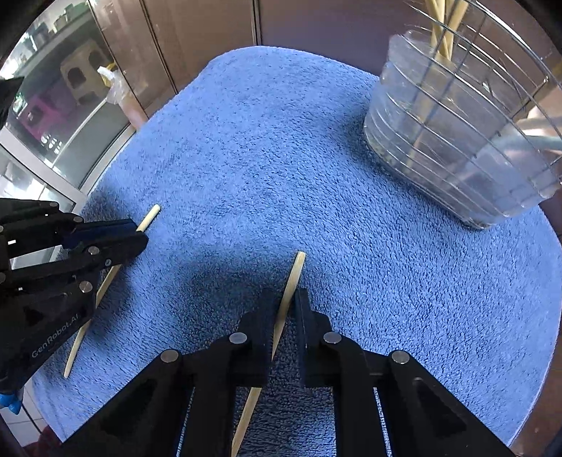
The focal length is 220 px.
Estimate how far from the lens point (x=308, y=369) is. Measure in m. Depth: 0.061 meters.
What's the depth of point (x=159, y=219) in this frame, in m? That's 0.134 meters.
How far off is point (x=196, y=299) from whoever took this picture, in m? It's about 0.115 meters away.
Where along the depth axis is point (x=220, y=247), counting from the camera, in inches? Approximately 5.0 inches.
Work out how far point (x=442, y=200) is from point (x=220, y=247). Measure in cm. They're about 15.0 centimeters apart.
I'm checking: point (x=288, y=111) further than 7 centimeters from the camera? yes
